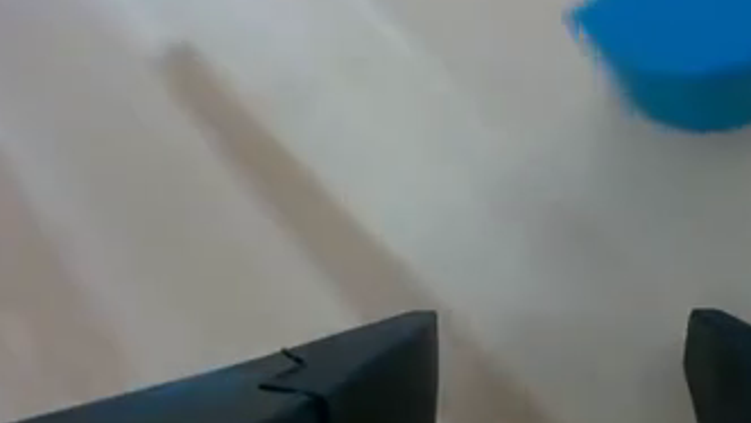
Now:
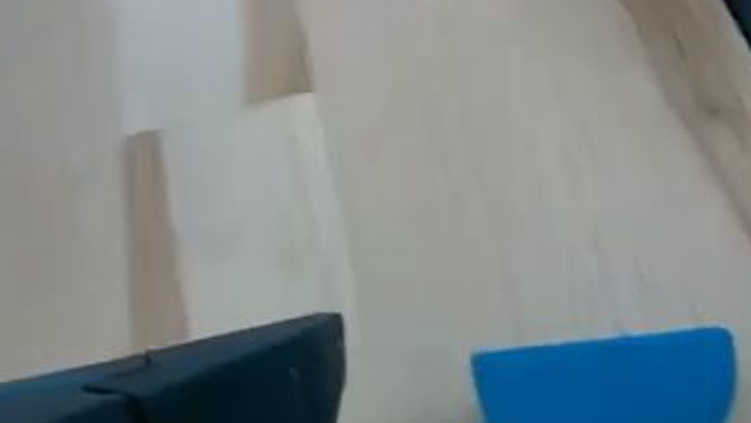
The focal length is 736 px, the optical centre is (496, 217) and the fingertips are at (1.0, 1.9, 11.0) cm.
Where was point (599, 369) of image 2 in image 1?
out of view
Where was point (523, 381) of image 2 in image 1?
[631, 3]
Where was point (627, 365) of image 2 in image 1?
out of view
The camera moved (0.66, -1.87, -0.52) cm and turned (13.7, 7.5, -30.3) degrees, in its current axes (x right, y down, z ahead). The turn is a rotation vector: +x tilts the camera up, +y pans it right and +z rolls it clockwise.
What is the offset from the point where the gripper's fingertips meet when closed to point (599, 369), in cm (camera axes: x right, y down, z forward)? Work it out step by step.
In image 1: out of view, so can't triangulate
Depth ≈ 10.5 cm
Right of the camera = (x − centre x) × depth ÷ focal length = (599 − 496) × 10.5 ÷ 736 = 1.5 cm
Down from the camera = (y − centre y) × depth ÷ focal length = (369 − 217) × 10.5 ÷ 736 = 2.2 cm
From the fingertips = (right, down, depth) − fingertips = (1.5, 2.2, 10.5) − (1.0, 1.9, 11.0) = (0.5, 0.3, -0.5) cm
Would the fingertips close on that exact spot? yes
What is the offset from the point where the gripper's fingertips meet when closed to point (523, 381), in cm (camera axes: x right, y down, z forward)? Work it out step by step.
In image 1: (631, 3)
Lens distortion: small
Without the rotation = (631, 3) rotated by (-13.7, -7.5, 30.3) degrees = (575, 247)
Shift in y = 247 − 381 = -134 px
Pixels from centre = 247 − 217 = 30 px
Depth = (focal length × move down − pixels from centre × move ahead) ÷ shift = (736 × (-1.87) − 30 × (-0.52)) ÷ (-134) = (-1376.32 − (-15.6)) ÷ (-134) = -1360.72 ÷ (-134) = 10.2 cm
Right of the camera = (x − centre x) × depth ÷ focal length = (523 − 496) × 10.2 ÷ 736 = 0.4 cm
Down from the camera = (y − centre y) × depth ÷ focal length = (381 − 217) × 10.2 ÷ 736 = 2.3 cm
From the fingertips = (right, down, depth) − fingertips = (0.4, 2.3, 10.2) − (1.0, 1.9, 11.0) = (-0.6, 0.4, -0.8) cm
Would the fingertips close on that exact spot? yes
